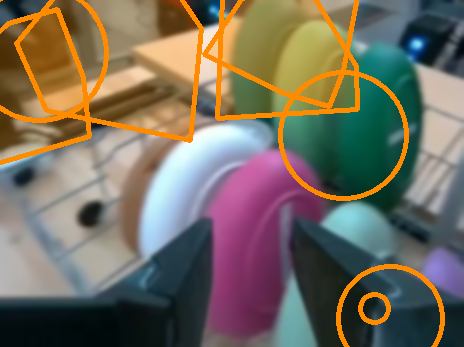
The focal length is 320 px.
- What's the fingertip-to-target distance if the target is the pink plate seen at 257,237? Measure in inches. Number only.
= 6.4
